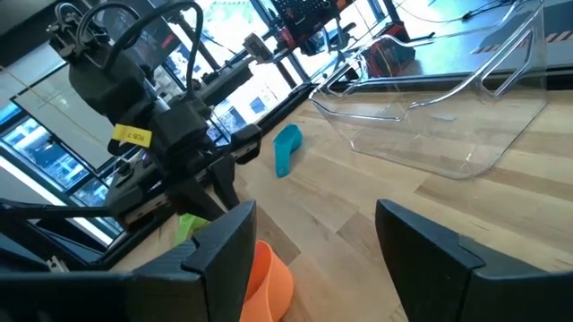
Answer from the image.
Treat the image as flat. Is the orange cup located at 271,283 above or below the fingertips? below
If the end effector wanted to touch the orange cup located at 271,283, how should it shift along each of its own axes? 1.2 inches to the left, 6.0 inches down, 4.9 inches forward
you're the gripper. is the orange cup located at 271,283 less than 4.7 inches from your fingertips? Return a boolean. false
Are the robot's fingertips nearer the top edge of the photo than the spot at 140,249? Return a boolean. true
